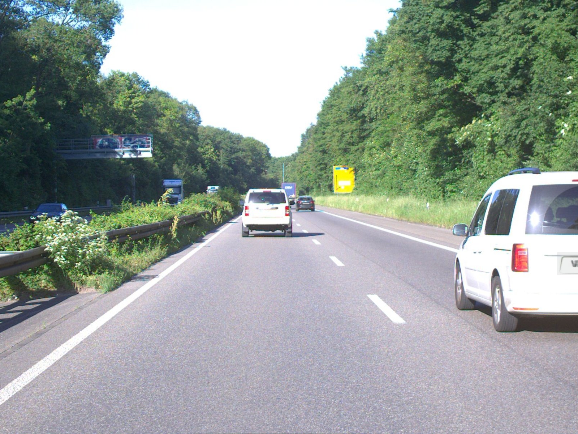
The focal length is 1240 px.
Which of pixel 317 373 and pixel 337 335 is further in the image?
pixel 337 335

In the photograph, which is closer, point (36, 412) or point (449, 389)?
point (36, 412)

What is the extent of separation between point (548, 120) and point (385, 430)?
43.3m

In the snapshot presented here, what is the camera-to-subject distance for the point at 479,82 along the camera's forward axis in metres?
67.9

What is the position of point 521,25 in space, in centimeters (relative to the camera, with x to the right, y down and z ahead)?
(1060, -867, 5643)

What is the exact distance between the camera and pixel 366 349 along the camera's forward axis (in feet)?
40.1

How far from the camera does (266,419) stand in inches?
331

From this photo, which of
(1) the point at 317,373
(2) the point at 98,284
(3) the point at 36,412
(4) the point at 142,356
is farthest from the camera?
(2) the point at 98,284

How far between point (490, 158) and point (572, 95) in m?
19.3

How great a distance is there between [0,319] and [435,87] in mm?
56822

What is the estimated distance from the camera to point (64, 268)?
20470 millimetres

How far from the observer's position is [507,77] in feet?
180

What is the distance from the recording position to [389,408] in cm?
894

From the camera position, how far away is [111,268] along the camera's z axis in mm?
20994

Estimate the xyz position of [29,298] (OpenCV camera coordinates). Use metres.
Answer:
(-4.15, 1.30, 19.74)

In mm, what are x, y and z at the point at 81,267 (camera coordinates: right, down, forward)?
(-3443, 837, 20498)

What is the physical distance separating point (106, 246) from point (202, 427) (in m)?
12.6

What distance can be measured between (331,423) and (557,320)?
460 cm

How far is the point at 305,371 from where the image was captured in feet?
35.1

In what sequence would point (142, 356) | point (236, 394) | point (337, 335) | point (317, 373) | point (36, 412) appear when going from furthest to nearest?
point (337, 335), point (142, 356), point (317, 373), point (236, 394), point (36, 412)

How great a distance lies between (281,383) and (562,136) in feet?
141

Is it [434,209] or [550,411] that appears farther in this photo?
[434,209]

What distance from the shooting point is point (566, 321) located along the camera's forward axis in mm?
12200
